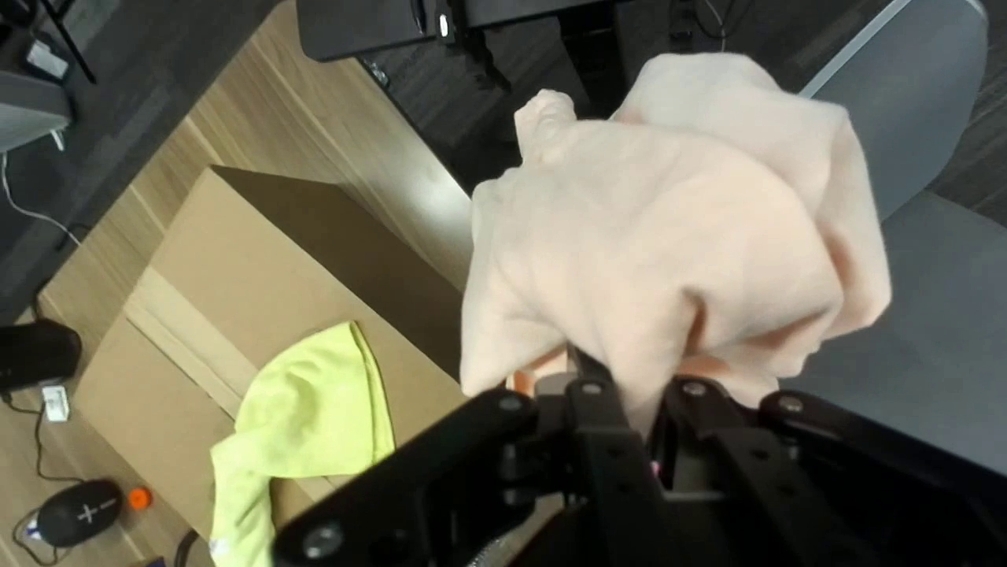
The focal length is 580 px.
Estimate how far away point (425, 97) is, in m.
1.65
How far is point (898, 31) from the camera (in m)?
0.38
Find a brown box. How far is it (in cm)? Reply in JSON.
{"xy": [278, 264], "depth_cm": 62.2}
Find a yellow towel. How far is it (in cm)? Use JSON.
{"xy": [312, 424], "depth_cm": 60.6}
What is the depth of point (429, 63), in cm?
163.2
